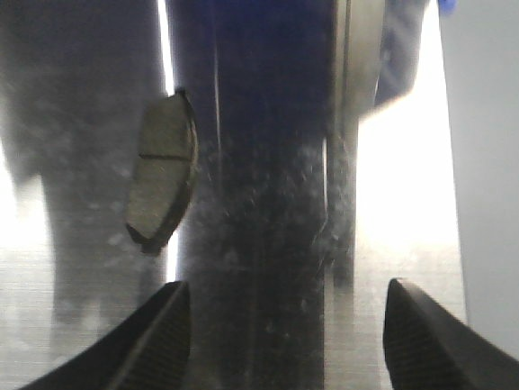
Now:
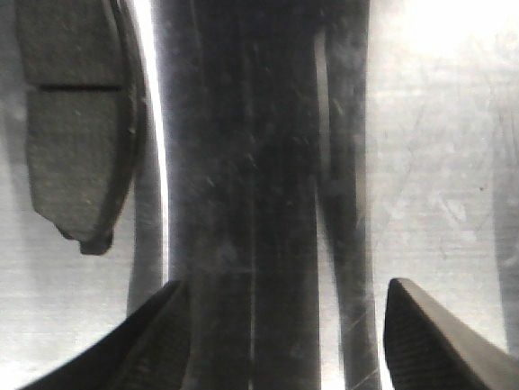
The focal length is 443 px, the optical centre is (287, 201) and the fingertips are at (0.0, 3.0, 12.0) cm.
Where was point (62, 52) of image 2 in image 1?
[160, 140]
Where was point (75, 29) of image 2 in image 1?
[169, 130]
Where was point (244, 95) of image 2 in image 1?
[252, 169]
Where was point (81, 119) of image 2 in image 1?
[163, 172]
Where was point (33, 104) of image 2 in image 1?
[139, 165]
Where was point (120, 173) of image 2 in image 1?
[178, 202]
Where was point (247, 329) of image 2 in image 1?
[240, 310]
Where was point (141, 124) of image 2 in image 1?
[193, 182]
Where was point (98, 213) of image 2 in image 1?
[160, 222]
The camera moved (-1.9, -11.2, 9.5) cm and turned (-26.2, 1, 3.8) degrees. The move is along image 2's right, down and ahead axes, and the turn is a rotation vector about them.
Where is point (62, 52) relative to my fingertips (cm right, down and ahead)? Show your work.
In image 1: (160, 140)
Lens distortion: small
Corrected for the turn = (160, 140) rotated by (26.2, -1, -3.8) degrees = (114, -88)
Shift in y = -88 - 52 = -140 px
Pixels from centre = -88 - 201 = -289 px
Depth = (focal length * move down - pixels from centre * move ahead) / shift = (443 * (-11.2) - (-289) * 9.5) / (-140) = (-4961.6 - (-2745.5)) / (-140) = -2216.1 / (-140) = 15.8 cm
Right of the camera = (x - centre x) * depth / focal length = (62 - 287) * 15.8 / 443 = -8.0 cm
Down from the camera = (y - centre y) * depth / focal length = (52 - 201) * 15.8 / 443 = -5.3 cm
Offset = (right, down, depth) - fingertips = (-8.0, -5.3, 15.8) - (0.0, 3.0, 12.0) = (-8.0, -8.3, 3.8) cm
Between the fingers? no
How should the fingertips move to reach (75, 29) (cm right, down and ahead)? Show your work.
In image 1: (169, 130)
Lens distortion: small
Corrected for the turn = (169, 130) rotated by (26.2, -1, -3.8) degrees = (122, -103)
Shift in y = -103 - 29 = -132 px
Pixels from centre = -103 - 201 = -304 px
Depth = (focal length * move down - pixels from centre * move ahead) / shift = (443 * (-11.2) - (-304) * 9.5) / (-132) = (-4961.6 - (-2888)) / (-132) = -2073.6 / (-132) = 15.7 cm
Right of the camera = (x - centre x) * depth / focal length = (75 - 287) * 15.7 / 443 = -7.5 cm
Down from the camera = (y - centre y) * depth / focal length = (29 - 201) * 15.7 / 443 = -6.1 cm
Offset = (right, down, depth) - fingertips = (-7.5, -6.1, 15.7) - (0.0, 3.0, 12.0) = (-7.5, -9.1, 3.7) cm
Between the fingers? no
